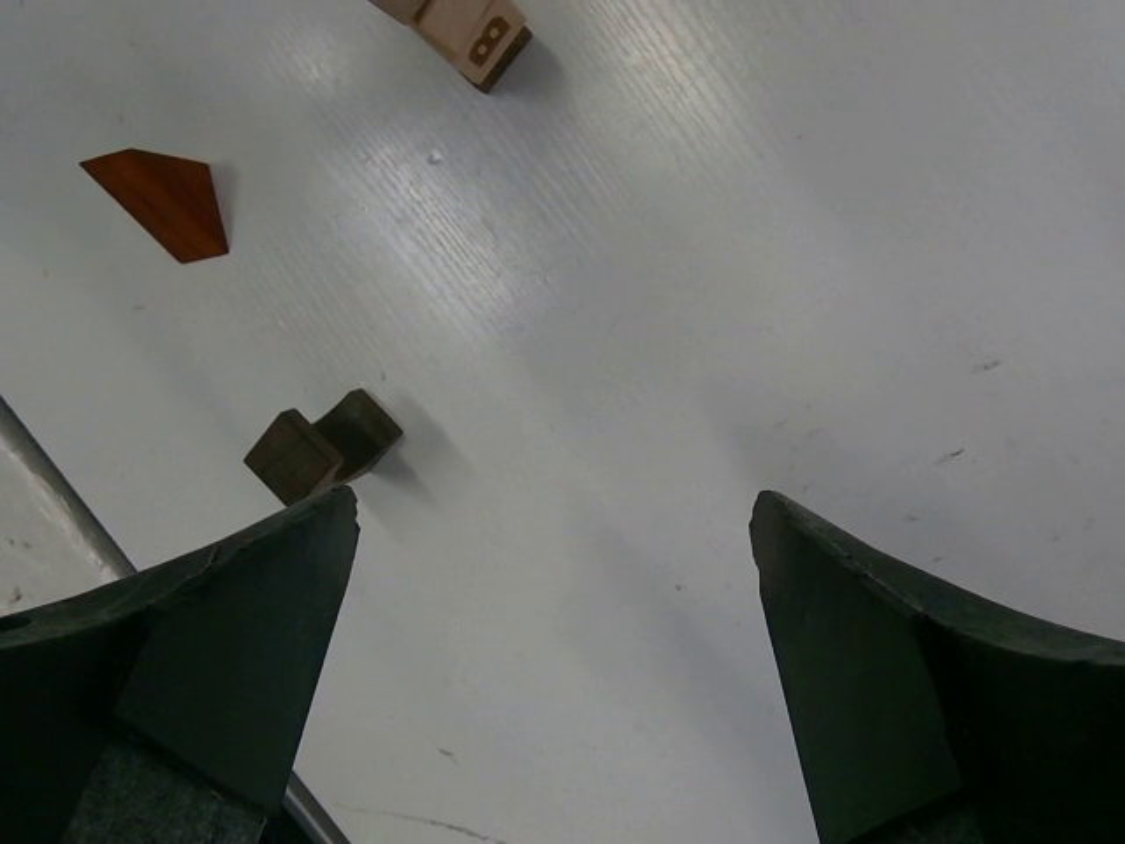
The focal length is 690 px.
60 mm: is the dark brown block seen at (166, 192) wider than that?
Answer:
No.
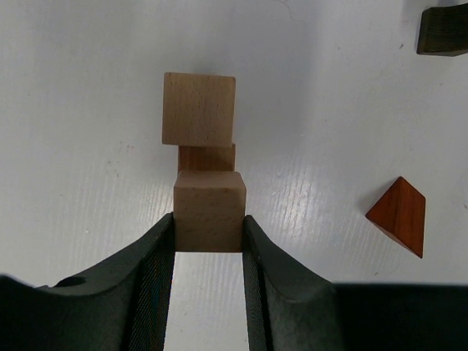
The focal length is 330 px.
70 mm: is the tan cube seen at (209, 198) wider than that?
Answer:
No.
